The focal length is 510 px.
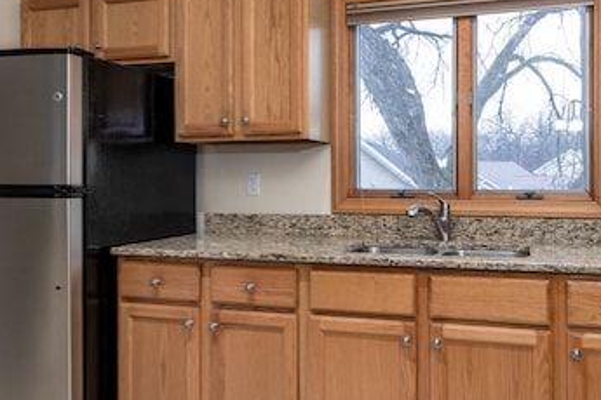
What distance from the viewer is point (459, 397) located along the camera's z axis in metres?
1.78

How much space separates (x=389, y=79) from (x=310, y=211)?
2.57 ft

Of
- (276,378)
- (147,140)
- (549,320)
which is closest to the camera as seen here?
(549,320)

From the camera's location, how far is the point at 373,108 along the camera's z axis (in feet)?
8.45

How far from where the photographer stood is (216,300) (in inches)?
85.7

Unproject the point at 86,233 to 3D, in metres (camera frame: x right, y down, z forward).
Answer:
(-0.83, 0.13, 2.23)

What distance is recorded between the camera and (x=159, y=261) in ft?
7.50

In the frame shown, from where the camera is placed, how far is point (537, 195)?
2213 mm

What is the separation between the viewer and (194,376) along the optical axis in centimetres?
223

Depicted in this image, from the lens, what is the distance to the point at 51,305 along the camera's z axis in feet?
7.29

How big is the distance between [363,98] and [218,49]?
729mm

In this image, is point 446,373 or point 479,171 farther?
point 479,171

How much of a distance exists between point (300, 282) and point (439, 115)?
108 cm

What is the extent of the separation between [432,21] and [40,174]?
1.83 m

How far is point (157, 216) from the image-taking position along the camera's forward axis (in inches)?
103

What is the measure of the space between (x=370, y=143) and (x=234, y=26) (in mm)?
849

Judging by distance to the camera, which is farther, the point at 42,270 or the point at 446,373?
the point at 42,270

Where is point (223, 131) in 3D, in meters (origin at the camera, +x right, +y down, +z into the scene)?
(-0.34, -0.32, 2.47)

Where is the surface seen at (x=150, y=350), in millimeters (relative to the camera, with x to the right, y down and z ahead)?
(-599, 623, 2310)

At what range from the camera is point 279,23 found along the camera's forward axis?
92.0 inches

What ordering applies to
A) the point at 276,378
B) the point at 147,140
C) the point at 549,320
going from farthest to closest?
the point at 147,140 → the point at 276,378 → the point at 549,320

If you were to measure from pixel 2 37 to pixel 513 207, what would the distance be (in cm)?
272
